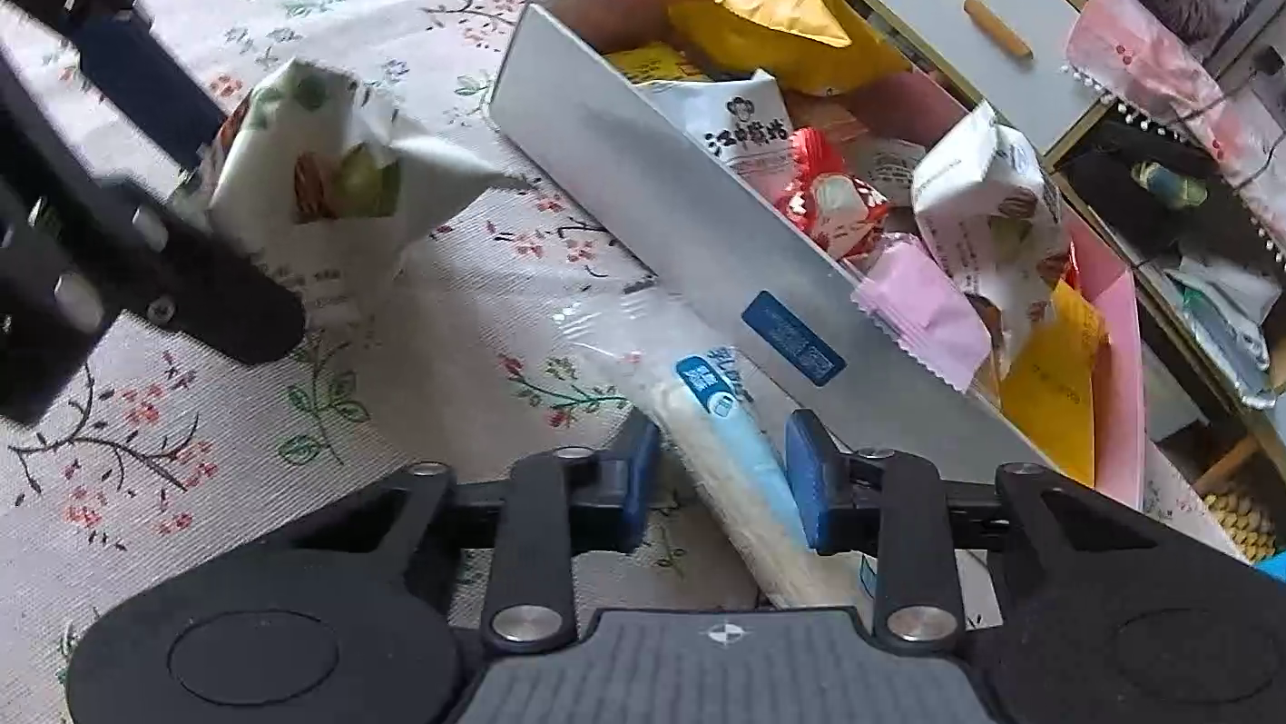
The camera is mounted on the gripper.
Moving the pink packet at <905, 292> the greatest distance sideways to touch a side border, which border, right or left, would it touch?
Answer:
left
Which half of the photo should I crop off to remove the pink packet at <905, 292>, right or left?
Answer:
right
